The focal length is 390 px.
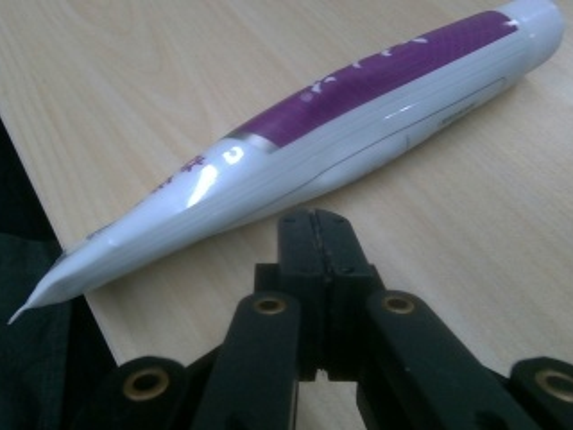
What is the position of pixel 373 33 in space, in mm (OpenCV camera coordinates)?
(39, -82, 177)

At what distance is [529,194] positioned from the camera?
5.64 inches

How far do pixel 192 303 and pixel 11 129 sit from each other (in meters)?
0.10

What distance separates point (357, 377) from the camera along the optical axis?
2.95 inches

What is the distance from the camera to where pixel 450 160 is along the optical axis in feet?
0.49

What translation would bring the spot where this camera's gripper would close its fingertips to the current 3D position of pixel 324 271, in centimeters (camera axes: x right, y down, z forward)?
(0.3, 0.5, -3.6)

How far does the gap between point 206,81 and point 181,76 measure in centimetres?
1.1

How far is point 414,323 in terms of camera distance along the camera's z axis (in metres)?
0.07

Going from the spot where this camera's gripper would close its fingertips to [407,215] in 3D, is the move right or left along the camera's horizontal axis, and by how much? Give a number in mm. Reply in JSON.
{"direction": "right", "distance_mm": 38}

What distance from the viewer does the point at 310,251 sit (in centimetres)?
8.2

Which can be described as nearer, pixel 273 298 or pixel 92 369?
pixel 273 298

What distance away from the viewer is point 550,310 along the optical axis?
4.95 inches

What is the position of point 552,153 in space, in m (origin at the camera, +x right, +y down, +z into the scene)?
(0.102, -0.024, 0.151)

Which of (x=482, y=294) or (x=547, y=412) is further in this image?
(x=482, y=294)

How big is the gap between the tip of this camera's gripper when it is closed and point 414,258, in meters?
0.04

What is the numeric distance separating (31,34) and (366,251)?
17.7 cm

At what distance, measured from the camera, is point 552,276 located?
13.1 centimetres

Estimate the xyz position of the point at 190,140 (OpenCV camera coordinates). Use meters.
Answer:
(-0.037, -0.029, 0.149)

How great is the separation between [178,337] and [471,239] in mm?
103

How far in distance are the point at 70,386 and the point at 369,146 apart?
0.578 feet

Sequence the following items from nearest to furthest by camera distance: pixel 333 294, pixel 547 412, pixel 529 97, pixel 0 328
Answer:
pixel 547 412
pixel 333 294
pixel 529 97
pixel 0 328

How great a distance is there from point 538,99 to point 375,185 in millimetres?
82

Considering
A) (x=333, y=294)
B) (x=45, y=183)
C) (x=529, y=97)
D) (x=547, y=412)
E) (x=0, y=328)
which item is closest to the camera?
(x=547, y=412)

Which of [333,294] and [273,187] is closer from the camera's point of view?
[333,294]

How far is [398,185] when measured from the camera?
144mm

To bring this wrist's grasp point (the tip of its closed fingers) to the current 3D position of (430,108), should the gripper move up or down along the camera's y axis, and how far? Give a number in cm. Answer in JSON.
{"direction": "up", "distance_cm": 4.2}

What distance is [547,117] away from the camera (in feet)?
0.52
